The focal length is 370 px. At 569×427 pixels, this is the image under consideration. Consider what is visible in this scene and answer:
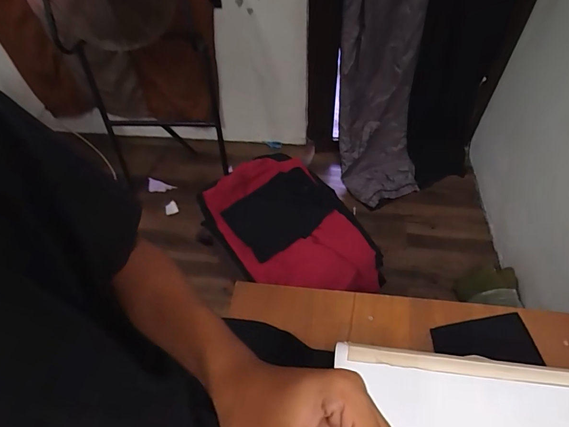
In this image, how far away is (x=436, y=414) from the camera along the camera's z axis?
1.507ft

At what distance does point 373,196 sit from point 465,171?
0.552 metres

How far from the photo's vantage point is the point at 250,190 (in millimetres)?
1149

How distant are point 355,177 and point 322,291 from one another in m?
1.417

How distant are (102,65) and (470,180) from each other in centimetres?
197.5

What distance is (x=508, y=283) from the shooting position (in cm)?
148.8

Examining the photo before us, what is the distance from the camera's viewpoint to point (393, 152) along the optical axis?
6.560 ft

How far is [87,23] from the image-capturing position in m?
1.401

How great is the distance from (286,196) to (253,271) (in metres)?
0.260

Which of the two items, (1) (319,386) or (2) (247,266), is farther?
(2) (247,266)

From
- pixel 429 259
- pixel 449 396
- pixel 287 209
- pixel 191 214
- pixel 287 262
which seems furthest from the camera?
pixel 191 214

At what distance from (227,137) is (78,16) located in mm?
1011

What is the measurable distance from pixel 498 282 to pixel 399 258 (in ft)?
1.282

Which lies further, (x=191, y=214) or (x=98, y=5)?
(x=191, y=214)

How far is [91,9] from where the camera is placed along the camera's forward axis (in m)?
1.368

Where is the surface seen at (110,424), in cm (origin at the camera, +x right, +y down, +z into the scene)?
(-14.8, 18.1, 31.5)

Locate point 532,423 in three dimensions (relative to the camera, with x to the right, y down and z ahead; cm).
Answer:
(29.5, 25.0, 44.2)

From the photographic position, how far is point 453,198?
189.2cm

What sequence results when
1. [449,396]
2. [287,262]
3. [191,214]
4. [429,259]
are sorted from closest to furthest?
[449,396] < [287,262] < [429,259] < [191,214]

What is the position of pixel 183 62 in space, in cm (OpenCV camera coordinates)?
(-45.5, -68.2, 166.3)

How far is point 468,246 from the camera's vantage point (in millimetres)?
1685

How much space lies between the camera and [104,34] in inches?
55.56

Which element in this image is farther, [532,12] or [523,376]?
[532,12]
